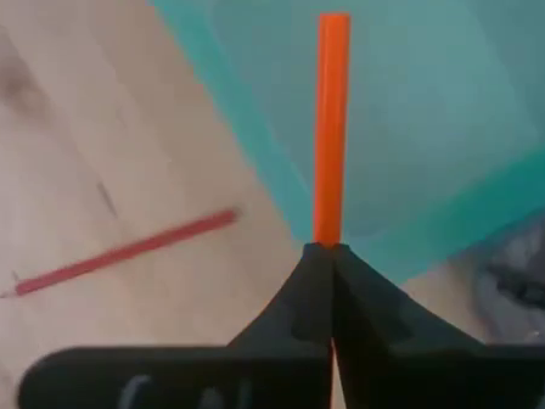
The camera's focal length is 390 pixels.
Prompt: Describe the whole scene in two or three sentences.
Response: A dark gripper at the bottom of the view appears to hold an upright, bright orange stick. Behind it, a thin red stick lies on a light wooden surface, to the left of a teal tray-like object. A blurry gray object is partly visible at the right edge.

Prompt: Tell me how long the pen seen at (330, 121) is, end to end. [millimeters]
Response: 57 mm

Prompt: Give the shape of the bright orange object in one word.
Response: Cylindrical

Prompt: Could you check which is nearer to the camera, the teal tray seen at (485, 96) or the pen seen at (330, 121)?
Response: The pen

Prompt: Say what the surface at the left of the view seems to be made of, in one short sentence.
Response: It seems to be made of light-colored wood.

